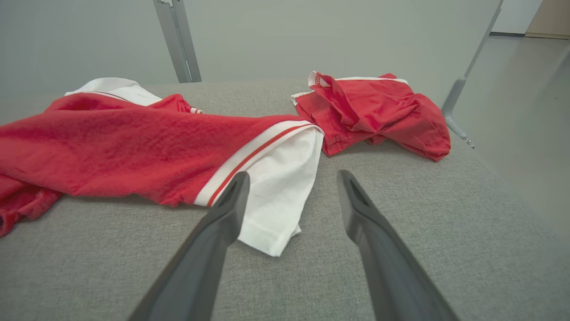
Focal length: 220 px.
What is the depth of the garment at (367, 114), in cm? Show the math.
Real span ≈ 17.9 cm
Edge pixels: (297, 111), (444, 119)
Span in pixels = √((444 - 297)² + (119 - 111)²) = 147 px
Distance = focal length × real span / span in pixels = 220 × 17.9 / 147 = 26.8 cm
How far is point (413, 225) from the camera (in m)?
0.199
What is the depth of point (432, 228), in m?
0.198
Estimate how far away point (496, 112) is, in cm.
130.2
